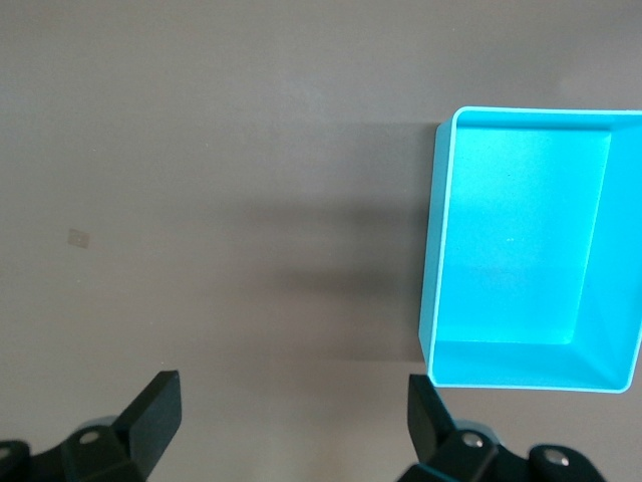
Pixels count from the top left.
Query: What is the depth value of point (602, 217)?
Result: 50 cm
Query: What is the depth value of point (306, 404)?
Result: 59 cm
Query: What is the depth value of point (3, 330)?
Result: 57 cm
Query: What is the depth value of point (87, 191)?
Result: 52 cm
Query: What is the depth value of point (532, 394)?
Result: 57 cm
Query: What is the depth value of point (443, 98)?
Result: 48 cm
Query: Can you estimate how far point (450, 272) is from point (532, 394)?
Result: 23 cm
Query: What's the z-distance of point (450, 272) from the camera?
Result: 53 cm
